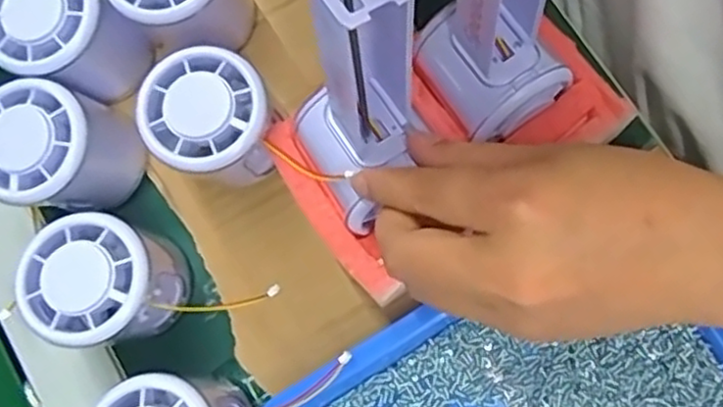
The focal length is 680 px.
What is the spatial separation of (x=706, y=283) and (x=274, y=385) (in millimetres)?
210

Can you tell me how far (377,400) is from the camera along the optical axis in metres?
0.337

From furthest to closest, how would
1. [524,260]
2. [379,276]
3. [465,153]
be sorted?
1. [379,276]
2. [465,153]
3. [524,260]

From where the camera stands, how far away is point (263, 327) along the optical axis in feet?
1.161

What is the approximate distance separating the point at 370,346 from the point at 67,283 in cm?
13.4

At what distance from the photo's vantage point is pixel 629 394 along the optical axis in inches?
12.39

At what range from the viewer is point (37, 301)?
0.324 meters

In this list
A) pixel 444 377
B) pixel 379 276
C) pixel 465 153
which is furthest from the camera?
pixel 444 377

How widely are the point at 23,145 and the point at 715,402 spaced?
1.112 ft

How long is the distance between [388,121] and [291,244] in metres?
0.099

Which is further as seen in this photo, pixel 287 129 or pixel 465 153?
pixel 287 129

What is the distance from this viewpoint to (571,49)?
0.322 meters

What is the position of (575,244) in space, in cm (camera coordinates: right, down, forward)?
(7.0, 1.3, 21.6)

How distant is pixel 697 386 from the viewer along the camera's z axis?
1.010 ft

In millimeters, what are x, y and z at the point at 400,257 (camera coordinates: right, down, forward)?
(15, 20, 252)

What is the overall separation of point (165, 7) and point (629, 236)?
0.784ft

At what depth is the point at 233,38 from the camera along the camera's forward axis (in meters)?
0.385

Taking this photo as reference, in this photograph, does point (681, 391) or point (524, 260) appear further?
point (681, 391)

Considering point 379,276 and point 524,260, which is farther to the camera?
point 379,276

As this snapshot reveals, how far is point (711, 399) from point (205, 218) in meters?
0.267

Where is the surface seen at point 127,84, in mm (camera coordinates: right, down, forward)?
(-121, -63, 383)

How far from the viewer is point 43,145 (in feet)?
1.078

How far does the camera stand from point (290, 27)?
389mm
